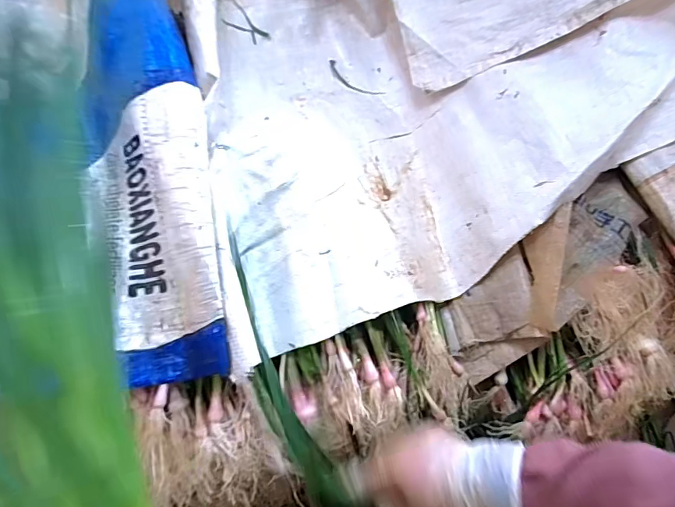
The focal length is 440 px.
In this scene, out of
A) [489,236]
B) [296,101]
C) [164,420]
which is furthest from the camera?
[296,101]

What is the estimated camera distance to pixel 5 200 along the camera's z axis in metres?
0.451

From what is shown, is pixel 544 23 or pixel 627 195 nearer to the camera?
pixel 627 195

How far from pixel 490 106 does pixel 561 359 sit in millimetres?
316

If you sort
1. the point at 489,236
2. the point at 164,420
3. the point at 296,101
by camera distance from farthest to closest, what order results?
the point at 296,101
the point at 489,236
the point at 164,420

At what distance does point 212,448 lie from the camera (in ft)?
1.398

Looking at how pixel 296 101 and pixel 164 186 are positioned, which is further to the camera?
pixel 296 101

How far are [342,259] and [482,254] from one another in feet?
0.538

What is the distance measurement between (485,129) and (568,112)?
10.0cm

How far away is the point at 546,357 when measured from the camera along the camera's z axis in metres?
0.470

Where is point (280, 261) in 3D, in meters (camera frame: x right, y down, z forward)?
(-0.056, 0.007, 0.487)

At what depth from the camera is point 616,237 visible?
434mm

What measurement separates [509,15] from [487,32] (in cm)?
3.2

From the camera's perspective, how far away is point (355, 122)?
0.612 metres

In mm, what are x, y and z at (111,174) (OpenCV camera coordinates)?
(-232, -85, 501)

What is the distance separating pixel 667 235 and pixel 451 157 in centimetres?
26.8

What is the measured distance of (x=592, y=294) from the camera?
44.3cm

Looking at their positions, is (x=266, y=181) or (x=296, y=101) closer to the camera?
(x=266, y=181)

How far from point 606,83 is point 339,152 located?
32.2 centimetres

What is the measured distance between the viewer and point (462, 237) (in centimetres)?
53.7

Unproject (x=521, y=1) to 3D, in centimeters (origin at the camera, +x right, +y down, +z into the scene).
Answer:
(23.3, -31.7, 51.5)

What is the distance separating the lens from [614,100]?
16.94 inches

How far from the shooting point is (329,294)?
0.478 m
